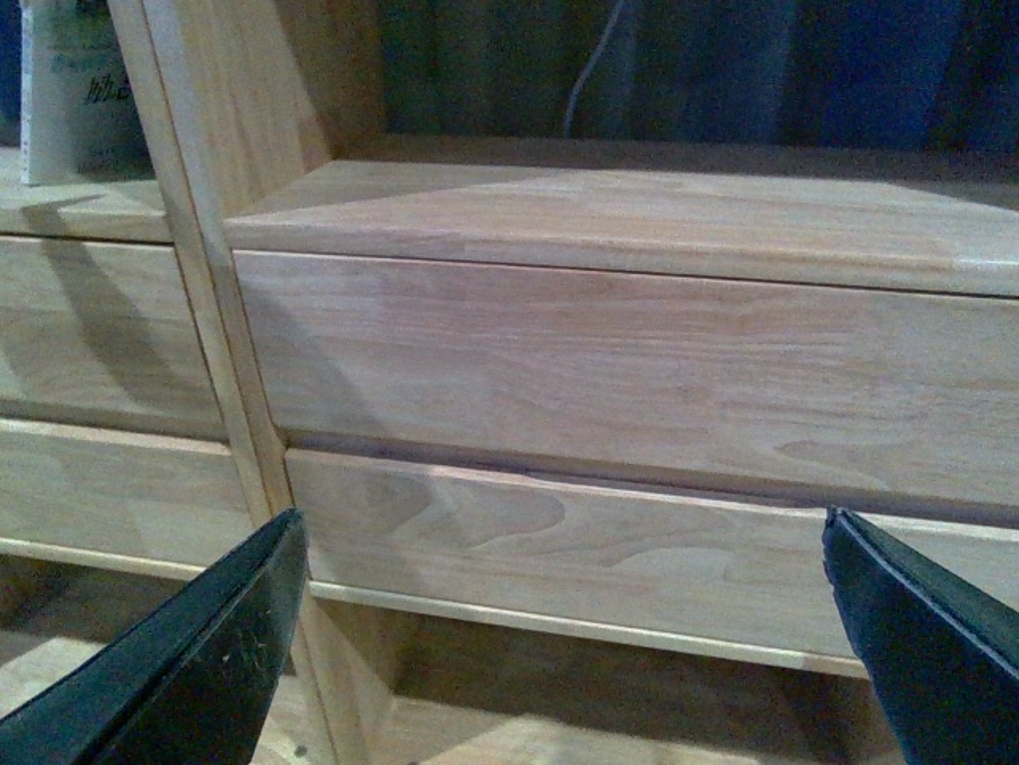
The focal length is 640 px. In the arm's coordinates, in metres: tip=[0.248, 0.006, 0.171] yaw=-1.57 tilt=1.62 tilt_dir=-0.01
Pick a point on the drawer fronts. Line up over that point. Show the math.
Drawer fronts: at (637, 367)
Where the gripper would land: (558, 685)
Error right in the image: about 0.065 m
Error up in the image: about 0.259 m
Image right, in the arm's axes = (cos(yaw), sin(yaw)) = (cos(-1.57), sin(-1.57)) = (0.001, -1.000)
Image up, in the arm's axes = (-sin(yaw), cos(yaw)) = (1.000, 0.001)
Move = error right * image right + error up * image up = 0.065 * (0.001, -1.000) + 0.259 * (1.000, 0.001) = (0.259, -0.065) m
Target = tip + move = (0.248, 0.006) + (0.259, -0.065) = (0.507, -0.059) m
Distance to move = sqrt(0.259^2 + (-0.065)^2) = 0.267 m
Lined up to begin with (within 0.02 m)? 0.267 >= 0.02, so no
